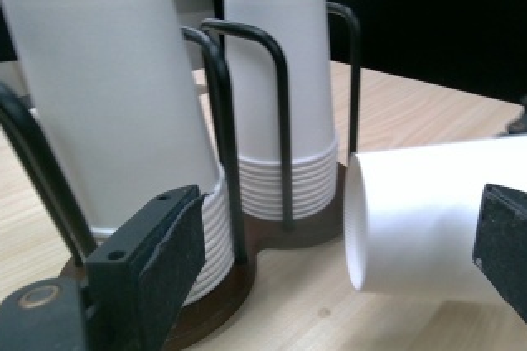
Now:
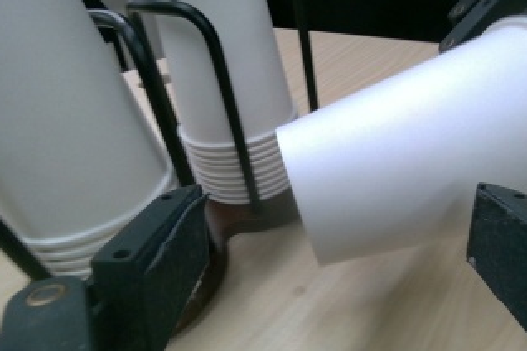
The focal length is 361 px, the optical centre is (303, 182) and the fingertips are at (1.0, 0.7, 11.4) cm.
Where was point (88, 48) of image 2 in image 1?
[175, 60]
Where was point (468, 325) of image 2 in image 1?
out of view
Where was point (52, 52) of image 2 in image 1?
[147, 60]
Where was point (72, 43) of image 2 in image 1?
[164, 54]
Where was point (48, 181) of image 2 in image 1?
[122, 175]
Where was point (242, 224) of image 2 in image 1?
[273, 240]
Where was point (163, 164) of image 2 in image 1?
[216, 173]
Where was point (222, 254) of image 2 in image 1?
[252, 266]
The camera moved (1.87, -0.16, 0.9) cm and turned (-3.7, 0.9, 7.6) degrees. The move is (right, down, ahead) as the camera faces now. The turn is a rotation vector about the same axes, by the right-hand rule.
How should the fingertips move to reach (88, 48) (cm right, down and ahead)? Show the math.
In image 1: (175, 60)
Lens distortion: small
Corrected for the turn = (175, 60) rotated by (3.7, -0.9, -7.6) degrees = (149, 52)
Shift in x = 149 − 88 = 61 px
Pixels from centre = 149 − 303 = -154 px
Depth = (focal length × move right − pixels from centre × move ahead) ÷ shift = (361 × 1.87 − (-154) × 0.9) ÷ 61 = (675.07 − (-138.6)) ÷ 61 = 813.67 ÷ 61 = 13.3 cm
Right of the camera = (x − centre x) × depth ÷ focal length = (88 − 303) × 13.3 ÷ 361 = -7.9 cm
Down from the camera = (y − centre y) × depth ÷ focal length = (48 − 182) × 13.3 ÷ 361 = -4.9 cm
Offset = (right, down, depth) − fingertips = (-7.9, -4.9, 13.3) − (1.0, 0.7, 11.4) = (-8.9, -5.6, 1.9) cm
Between the fingers? no
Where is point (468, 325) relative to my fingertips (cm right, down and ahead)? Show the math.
In image 1: out of view, so can't triangulate
Depth ≈ 16.1 cm
Right of the camera = (x − centre x) × depth ÷ focal length = (468 − 303) × 16.1 ÷ 361 = 7.4 cm
Down from the camera = (y − centre y) × depth ÷ focal length = (325 − 182) × 16.1 ÷ 361 = 6.4 cm
Offset = (right, down, depth) − fingertips = (7.4, 6.4, 16.1) − (1.0, 0.7, 11.4) = (6.4, 5.7, 4.7) cm
Between the fingers? no
